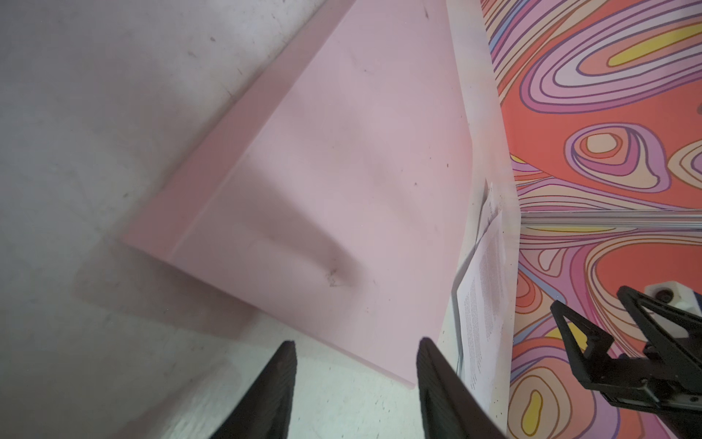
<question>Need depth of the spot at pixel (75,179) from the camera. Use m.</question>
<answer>0.066 m</answer>
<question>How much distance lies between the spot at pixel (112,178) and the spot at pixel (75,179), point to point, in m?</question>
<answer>0.007 m</answer>
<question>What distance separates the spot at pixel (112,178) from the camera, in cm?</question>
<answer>7.1 cm</answer>
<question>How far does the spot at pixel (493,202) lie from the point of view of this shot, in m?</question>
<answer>0.472 m</answer>
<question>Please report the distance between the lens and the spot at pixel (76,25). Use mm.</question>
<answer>66 mm</answer>
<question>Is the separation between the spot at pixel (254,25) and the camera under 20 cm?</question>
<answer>Yes</answer>
